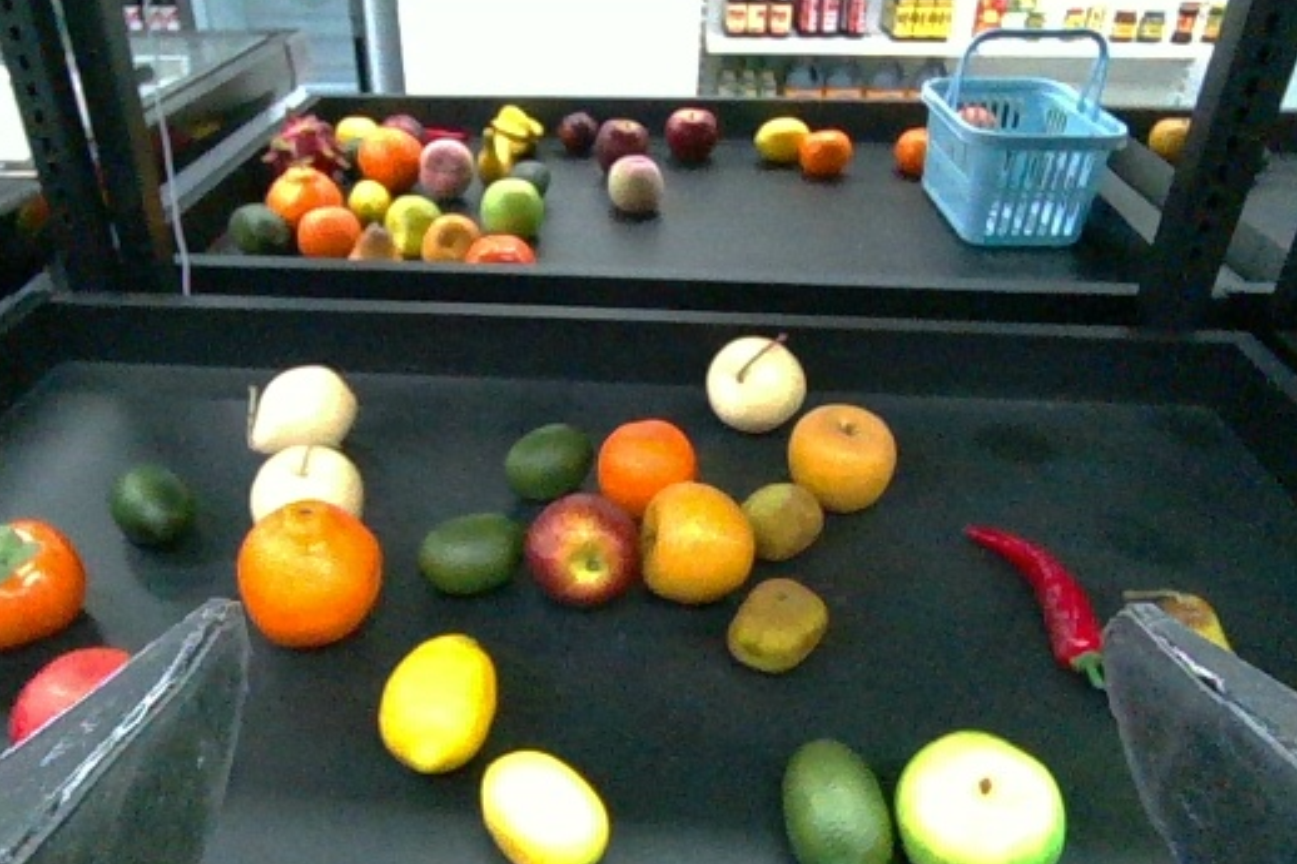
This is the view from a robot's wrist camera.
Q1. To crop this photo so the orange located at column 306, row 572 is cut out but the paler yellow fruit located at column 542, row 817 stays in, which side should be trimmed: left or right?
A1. Left

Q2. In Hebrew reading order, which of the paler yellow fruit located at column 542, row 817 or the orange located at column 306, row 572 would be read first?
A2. The paler yellow fruit

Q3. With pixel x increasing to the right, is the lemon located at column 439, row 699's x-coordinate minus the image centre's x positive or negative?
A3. Negative

